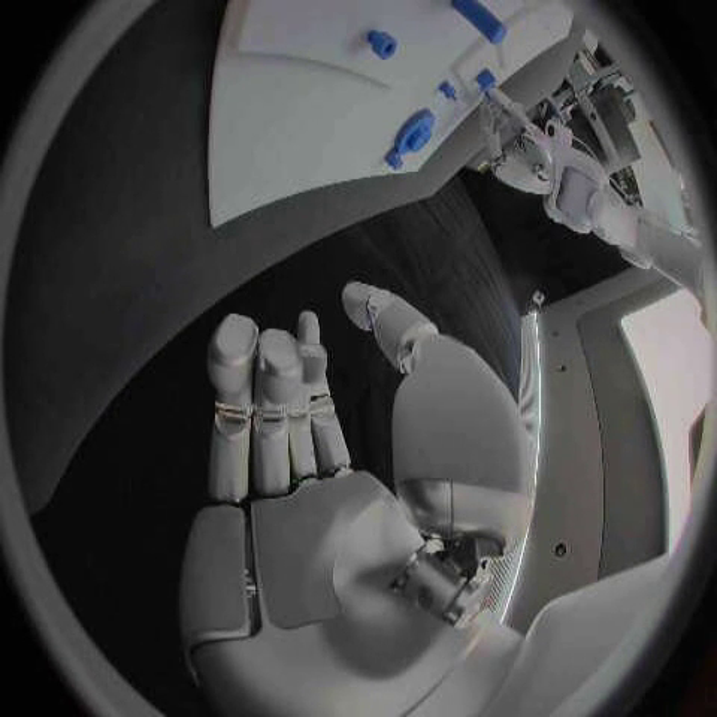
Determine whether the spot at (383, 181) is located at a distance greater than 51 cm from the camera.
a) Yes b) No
b)
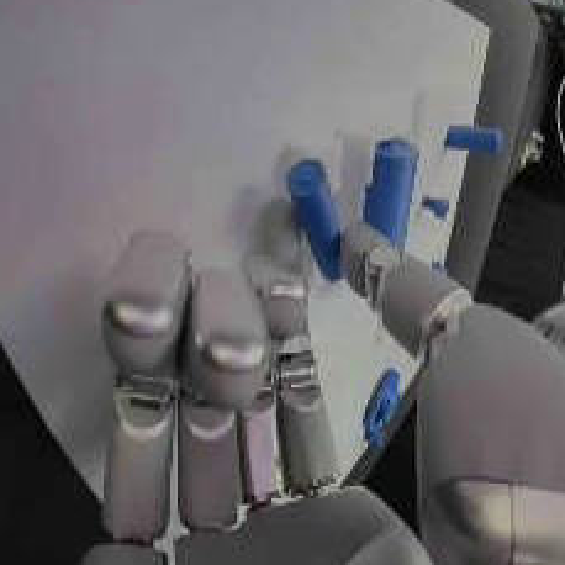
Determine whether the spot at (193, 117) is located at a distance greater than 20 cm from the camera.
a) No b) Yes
a)
